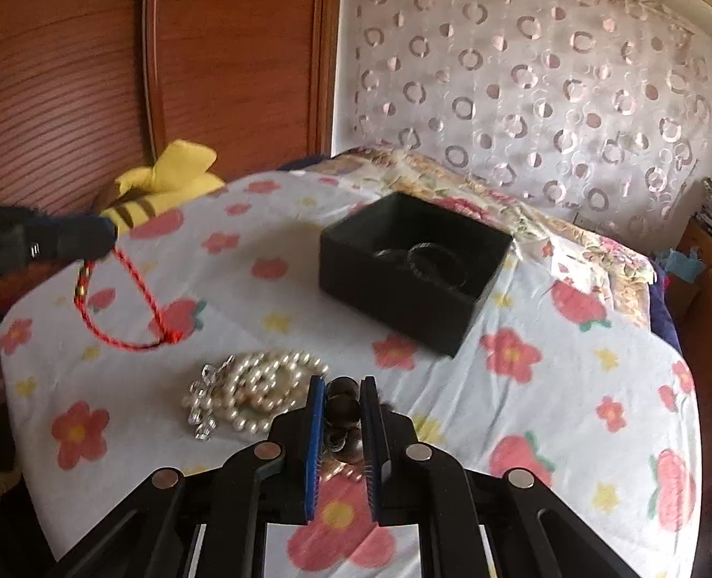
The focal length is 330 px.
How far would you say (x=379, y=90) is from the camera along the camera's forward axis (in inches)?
75.32

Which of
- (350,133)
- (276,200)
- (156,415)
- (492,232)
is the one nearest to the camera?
(156,415)

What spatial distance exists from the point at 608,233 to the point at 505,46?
4.127 feet

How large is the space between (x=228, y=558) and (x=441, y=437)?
170 millimetres

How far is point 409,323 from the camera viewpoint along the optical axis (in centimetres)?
24.1

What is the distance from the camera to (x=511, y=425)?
0.639 ft

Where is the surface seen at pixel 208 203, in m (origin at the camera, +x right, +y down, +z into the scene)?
(-0.199, -0.119, 0.411)

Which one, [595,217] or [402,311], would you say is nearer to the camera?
[402,311]

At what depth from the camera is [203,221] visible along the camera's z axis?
0.37 metres

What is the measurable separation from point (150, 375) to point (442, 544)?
0.22 meters

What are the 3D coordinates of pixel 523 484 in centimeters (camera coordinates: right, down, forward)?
(4.0, 4.5, 6.1)

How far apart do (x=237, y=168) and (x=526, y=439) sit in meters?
1.10

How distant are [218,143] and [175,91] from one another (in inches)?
9.53

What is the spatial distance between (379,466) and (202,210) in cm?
40.7

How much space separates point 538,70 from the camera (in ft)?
4.43

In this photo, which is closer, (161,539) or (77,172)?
(161,539)

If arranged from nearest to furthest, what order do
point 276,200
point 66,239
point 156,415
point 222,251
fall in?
1. point 66,239
2. point 156,415
3. point 222,251
4. point 276,200

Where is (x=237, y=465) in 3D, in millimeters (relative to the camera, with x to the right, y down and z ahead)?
(-28, 42, 68)

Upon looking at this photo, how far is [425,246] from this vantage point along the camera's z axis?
1.045 feet

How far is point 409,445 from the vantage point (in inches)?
3.10

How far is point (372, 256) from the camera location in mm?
229

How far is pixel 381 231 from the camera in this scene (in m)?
0.33

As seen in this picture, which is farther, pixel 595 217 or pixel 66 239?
pixel 595 217
